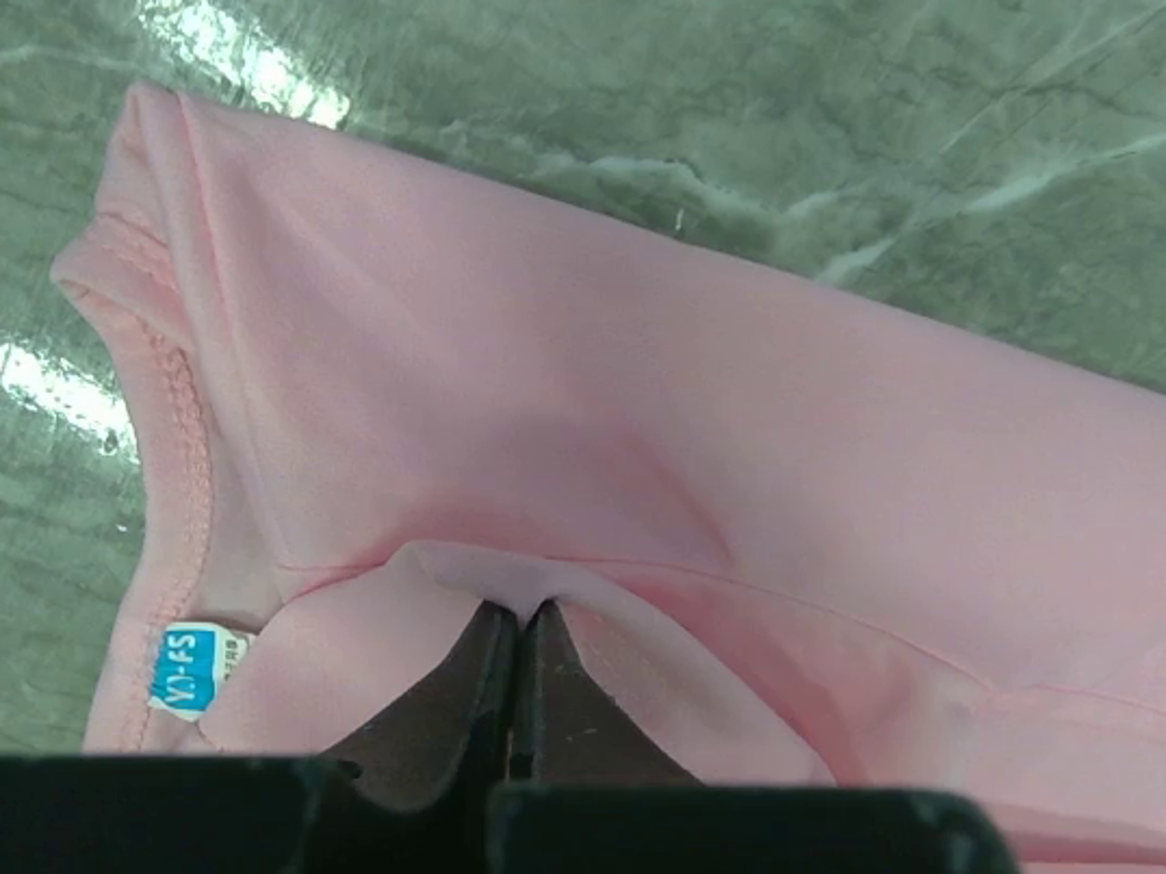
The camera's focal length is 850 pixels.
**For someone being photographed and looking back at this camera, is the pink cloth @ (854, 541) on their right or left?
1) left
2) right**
1

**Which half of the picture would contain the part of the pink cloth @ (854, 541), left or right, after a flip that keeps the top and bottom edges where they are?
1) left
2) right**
1

